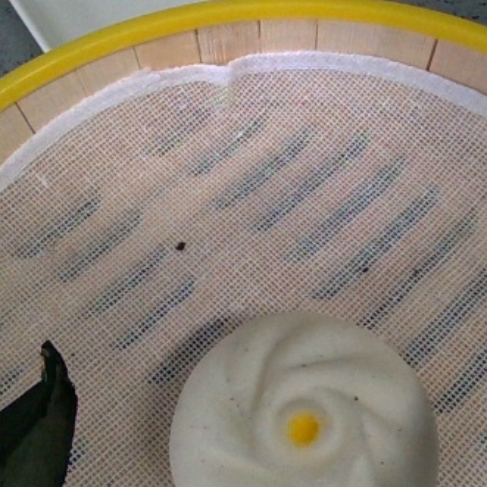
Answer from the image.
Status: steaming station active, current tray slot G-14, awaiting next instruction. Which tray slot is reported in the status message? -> Tray slot G-14
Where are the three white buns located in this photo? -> Only one bun is visible.
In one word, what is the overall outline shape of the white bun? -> Round
Can you tell me how I should move the hand, sideways, vertically and forward or back, to get to the yellow-rimmed steamer basket at [406, 24]? Round it. Write numbers in words. -> three centimetres right, five centimetres up, nine centimetres forward
In this wrist-cam shot, should you move up or down to point straight at the bun at [303, 446]? -> down
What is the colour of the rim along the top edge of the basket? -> The rim of the basket is yellow.
